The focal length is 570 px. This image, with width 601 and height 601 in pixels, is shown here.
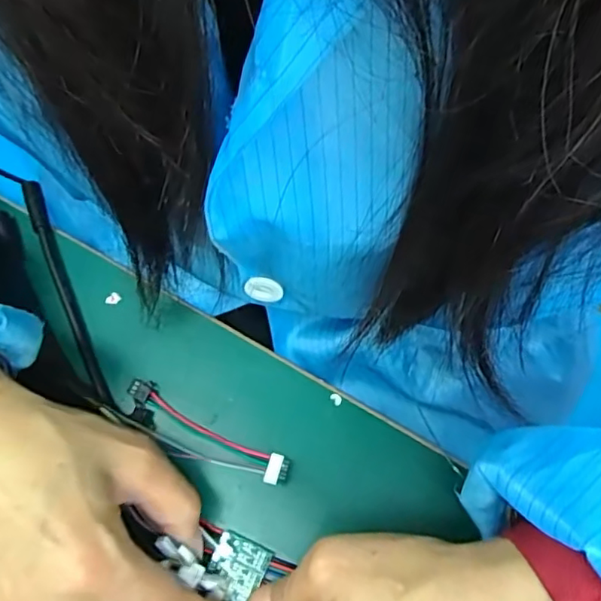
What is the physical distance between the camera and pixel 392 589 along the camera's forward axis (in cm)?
20.0

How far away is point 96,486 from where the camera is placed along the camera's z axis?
0.702 ft

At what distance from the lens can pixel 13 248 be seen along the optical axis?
1.084 feet

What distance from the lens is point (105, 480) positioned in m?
0.220

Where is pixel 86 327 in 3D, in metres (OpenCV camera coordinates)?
(-0.116, 0.015, 0.310)

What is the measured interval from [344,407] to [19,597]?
0.161m

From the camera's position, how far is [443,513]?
261mm

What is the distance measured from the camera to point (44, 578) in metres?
0.194

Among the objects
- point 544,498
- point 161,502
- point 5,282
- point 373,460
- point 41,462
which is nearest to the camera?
point 544,498

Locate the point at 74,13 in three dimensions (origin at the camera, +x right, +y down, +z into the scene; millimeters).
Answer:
(-55, -70, 140)

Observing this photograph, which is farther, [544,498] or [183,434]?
[183,434]

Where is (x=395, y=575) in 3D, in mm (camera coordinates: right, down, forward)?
(34, 98, 203)

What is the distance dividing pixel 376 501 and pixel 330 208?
14.9 centimetres

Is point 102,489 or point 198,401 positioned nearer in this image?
point 102,489

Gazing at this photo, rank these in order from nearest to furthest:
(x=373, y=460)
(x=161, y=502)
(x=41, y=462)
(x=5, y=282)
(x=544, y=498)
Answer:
(x=544, y=498) → (x=41, y=462) → (x=161, y=502) → (x=373, y=460) → (x=5, y=282)

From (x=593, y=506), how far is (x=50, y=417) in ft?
0.644

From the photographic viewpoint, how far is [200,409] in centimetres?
29.3

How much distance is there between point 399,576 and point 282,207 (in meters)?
0.136

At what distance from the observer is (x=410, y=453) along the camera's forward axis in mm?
279

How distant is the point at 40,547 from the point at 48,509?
0.041 ft

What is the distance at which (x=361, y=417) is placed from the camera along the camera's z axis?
290 mm

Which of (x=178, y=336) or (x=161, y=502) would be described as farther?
(x=178, y=336)
